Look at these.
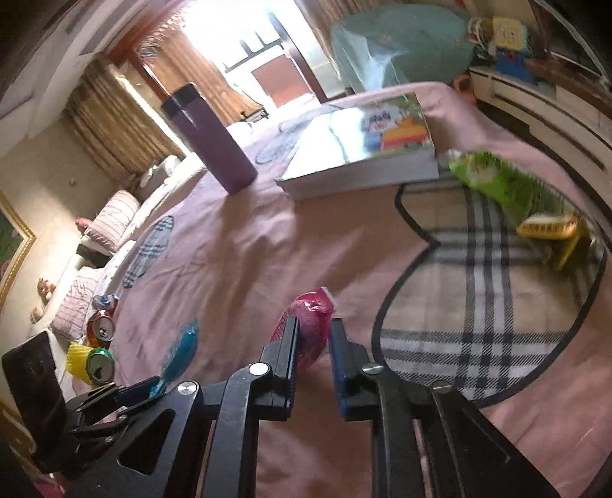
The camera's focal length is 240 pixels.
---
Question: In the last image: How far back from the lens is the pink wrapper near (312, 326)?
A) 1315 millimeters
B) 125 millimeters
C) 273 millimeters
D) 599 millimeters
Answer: B

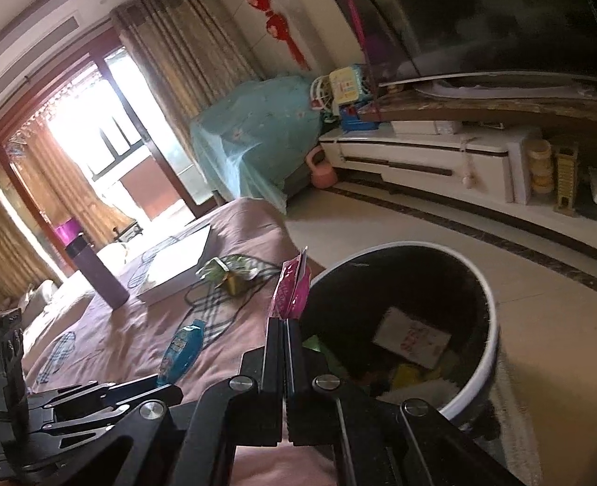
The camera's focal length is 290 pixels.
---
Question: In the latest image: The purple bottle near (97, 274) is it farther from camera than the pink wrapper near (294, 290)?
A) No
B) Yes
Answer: B

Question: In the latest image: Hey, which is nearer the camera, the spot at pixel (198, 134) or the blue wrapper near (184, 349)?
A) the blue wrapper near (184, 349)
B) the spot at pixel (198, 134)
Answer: A

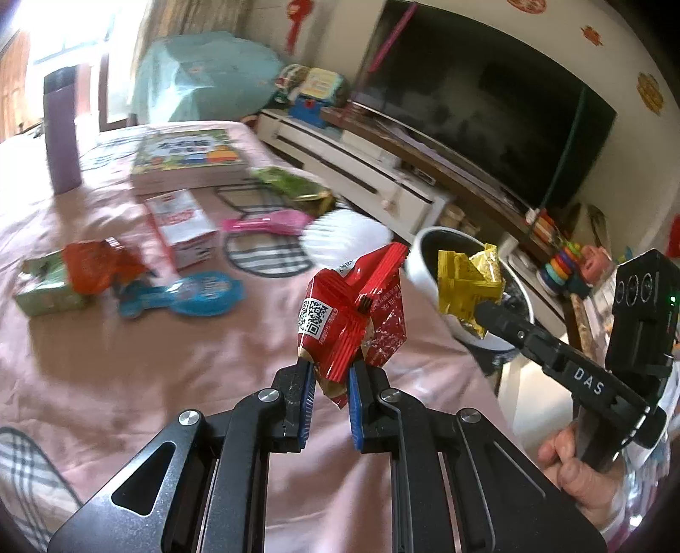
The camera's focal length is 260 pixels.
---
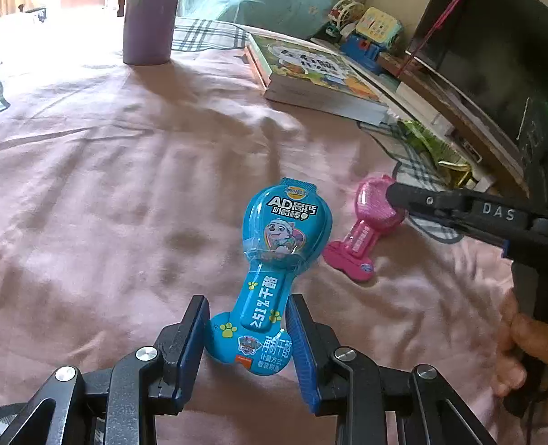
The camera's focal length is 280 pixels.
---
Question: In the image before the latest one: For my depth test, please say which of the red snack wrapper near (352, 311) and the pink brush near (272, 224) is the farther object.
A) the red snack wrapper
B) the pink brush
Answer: B

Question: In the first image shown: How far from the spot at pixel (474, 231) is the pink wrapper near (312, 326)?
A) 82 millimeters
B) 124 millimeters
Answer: B

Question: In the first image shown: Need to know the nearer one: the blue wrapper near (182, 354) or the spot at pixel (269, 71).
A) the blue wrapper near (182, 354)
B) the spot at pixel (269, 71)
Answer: A

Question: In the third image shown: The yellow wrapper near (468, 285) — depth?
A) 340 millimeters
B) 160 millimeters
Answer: B

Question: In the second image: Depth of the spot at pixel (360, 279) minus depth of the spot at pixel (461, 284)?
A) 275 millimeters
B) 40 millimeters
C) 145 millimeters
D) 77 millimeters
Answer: D

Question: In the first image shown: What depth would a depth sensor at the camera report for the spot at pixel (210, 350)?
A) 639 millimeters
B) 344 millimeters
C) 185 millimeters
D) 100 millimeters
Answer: C

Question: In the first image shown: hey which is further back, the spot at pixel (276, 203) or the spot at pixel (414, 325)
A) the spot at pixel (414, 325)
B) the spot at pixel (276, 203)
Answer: B

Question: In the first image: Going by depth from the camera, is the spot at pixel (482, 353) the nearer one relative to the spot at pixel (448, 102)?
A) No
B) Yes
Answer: B

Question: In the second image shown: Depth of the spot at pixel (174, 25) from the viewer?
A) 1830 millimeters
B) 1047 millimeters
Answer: A

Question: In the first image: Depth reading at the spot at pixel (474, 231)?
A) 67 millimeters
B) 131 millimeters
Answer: B

